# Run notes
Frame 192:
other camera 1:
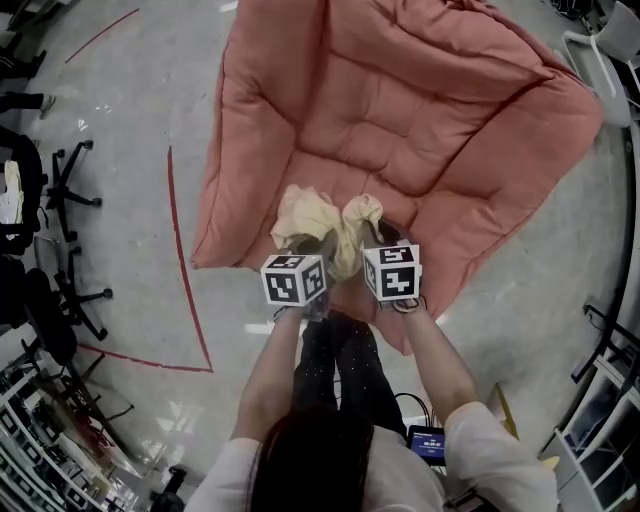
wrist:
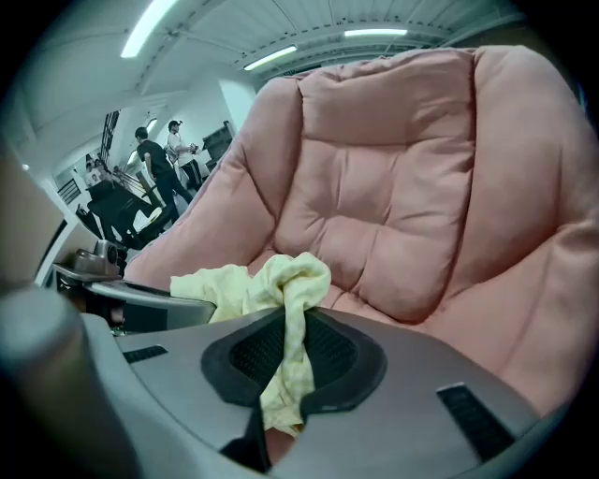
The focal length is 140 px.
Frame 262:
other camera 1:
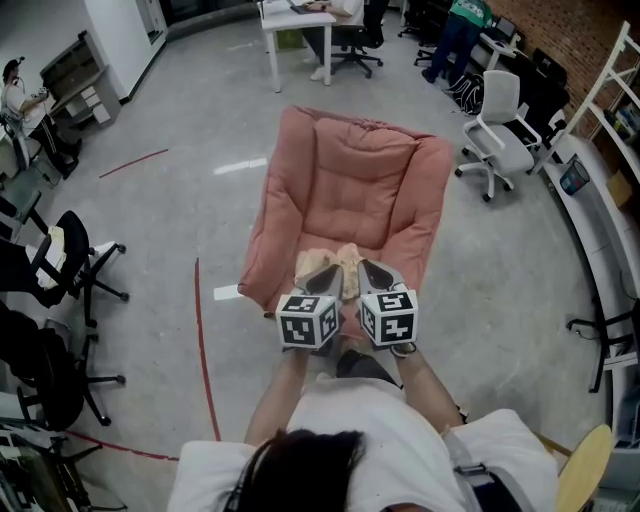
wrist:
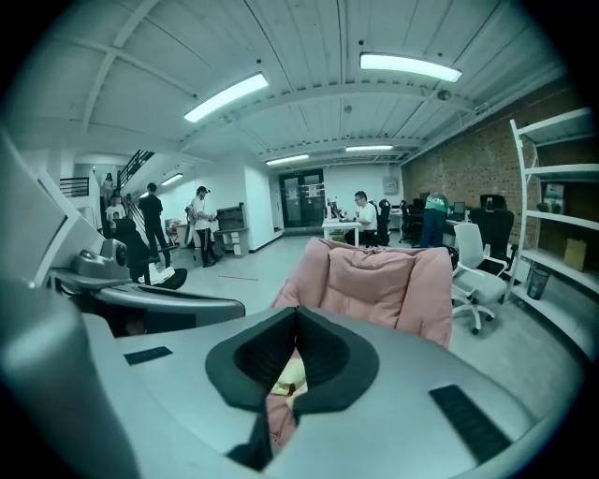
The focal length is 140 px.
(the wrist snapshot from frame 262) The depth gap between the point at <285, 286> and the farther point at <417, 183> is 276.0 cm.
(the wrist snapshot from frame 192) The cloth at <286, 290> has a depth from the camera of 10.0 cm.
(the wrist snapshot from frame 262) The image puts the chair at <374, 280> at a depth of 50.8 cm.
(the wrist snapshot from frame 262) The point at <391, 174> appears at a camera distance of 428.0 cm.
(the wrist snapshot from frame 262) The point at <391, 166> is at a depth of 423.4 cm.
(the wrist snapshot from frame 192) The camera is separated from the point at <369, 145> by 21.1 cm.
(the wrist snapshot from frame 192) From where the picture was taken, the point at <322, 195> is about 27.8 cm away.
